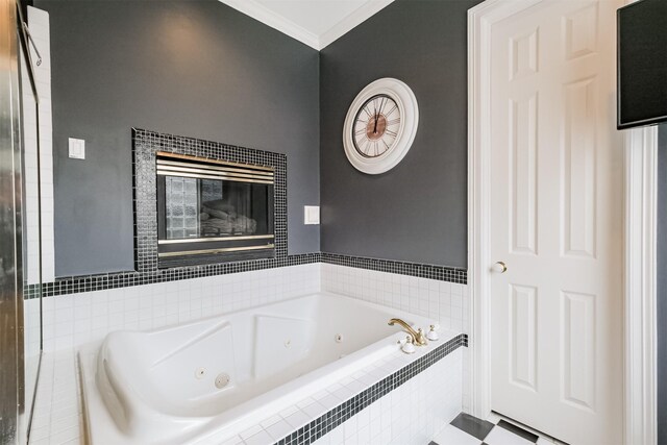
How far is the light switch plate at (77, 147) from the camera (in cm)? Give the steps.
Edge pixels: (76, 138), (76, 159)
True size: about 11.0 cm
Size in the image = 159 - 138 = 21 px
Focal length: about 300 px
Distance = focal length * true size / size in the image = 300 * 11.0 / 21 = 157.1 cm
